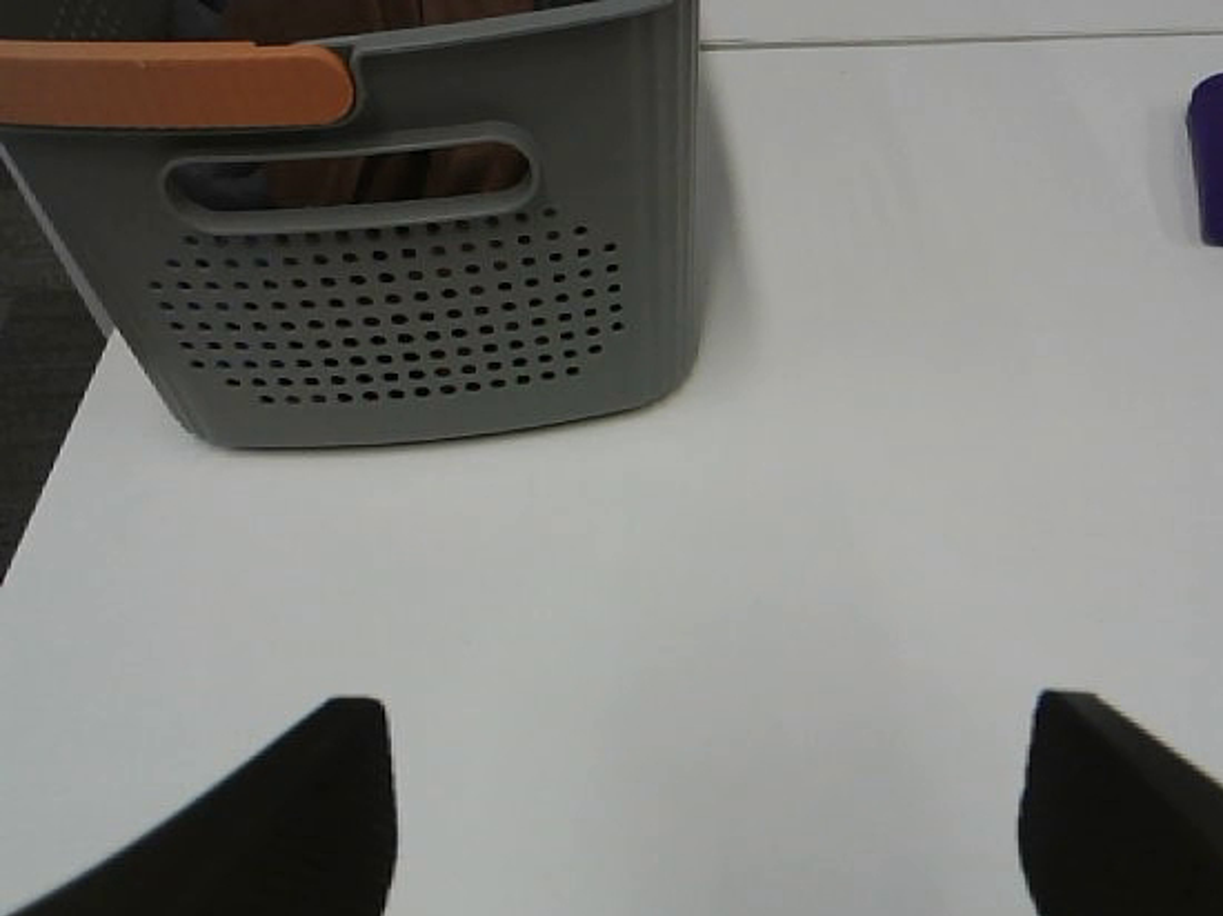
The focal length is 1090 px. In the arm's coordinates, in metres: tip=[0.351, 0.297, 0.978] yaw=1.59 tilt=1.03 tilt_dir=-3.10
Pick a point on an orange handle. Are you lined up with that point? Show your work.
Orange handle: at (167, 85)
Where the gripper would land, going straight down: below the image
Offset right in the image ≈ -0.158 m
Offset up in the image ≈ 0.242 m
Image right, in the arm's axes = (cos(yaw), sin(yaw)) = (cos(1.59), sin(1.59)) = (-0.019, 1.000)
Image up, in the arm's axes = (-sin(yaw), cos(yaw)) = (-1.000, -0.019)
Move = offset right × image right + offset up × image up = -0.158 × (-0.019, 1.000) + 0.242 × (-1.000, -0.019) = (-0.239, -0.163) m
New position = tip + move = (0.351, 0.297) + (-0.239, -0.163) = (0.112, 0.134) m
Distance to move = √((-0.239)² + (-0.163)²) = 0.289 m
Lined up (within 0.02 m)? 0.289 ≥ 0.02, so no
